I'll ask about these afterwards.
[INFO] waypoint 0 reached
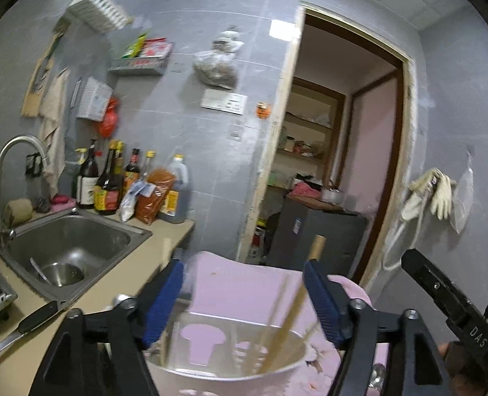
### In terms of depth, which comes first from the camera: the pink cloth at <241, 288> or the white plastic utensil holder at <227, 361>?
The white plastic utensil holder.

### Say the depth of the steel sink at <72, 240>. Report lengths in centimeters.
51.5 centimetres.

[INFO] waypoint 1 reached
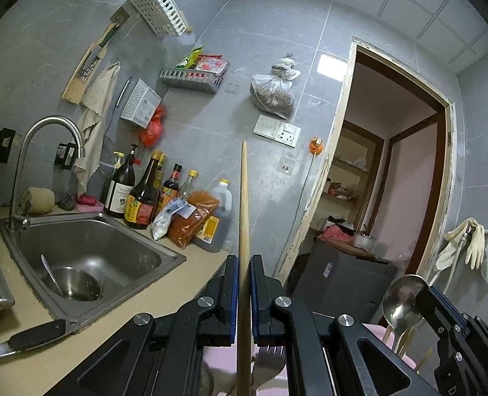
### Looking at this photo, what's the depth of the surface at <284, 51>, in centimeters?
76.9 centimetres.

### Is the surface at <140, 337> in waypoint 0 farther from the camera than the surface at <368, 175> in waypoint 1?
No.

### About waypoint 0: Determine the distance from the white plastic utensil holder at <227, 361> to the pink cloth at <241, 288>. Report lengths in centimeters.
24.8 centimetres.

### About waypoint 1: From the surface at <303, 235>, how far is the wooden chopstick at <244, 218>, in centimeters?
67.3 centimetres.

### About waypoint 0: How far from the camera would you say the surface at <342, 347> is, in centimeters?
6.2 centimetres.

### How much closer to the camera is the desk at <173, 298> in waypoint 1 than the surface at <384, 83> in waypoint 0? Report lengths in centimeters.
85.4 centimetres.

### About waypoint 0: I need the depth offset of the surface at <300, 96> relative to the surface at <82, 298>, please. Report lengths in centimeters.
179.5 centimetres.

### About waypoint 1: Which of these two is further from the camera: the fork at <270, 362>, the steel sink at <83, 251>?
The steel sink.

